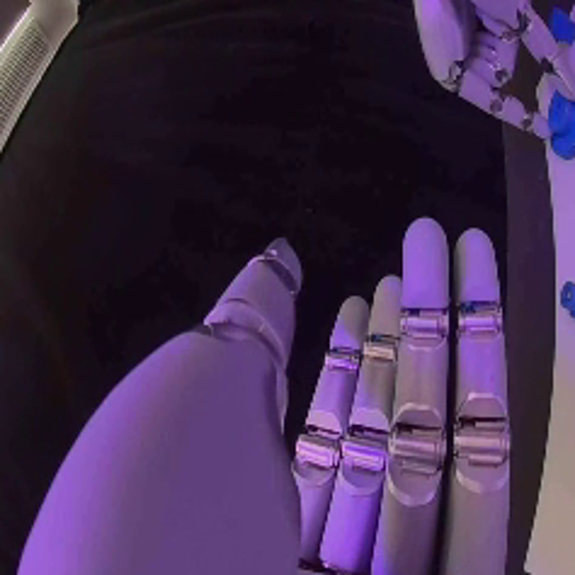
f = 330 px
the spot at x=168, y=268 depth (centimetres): 67.0
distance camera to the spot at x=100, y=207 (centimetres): 75.4
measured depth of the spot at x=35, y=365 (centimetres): 64.1
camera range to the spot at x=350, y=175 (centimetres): 68.7
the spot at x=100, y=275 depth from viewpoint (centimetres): 69.0
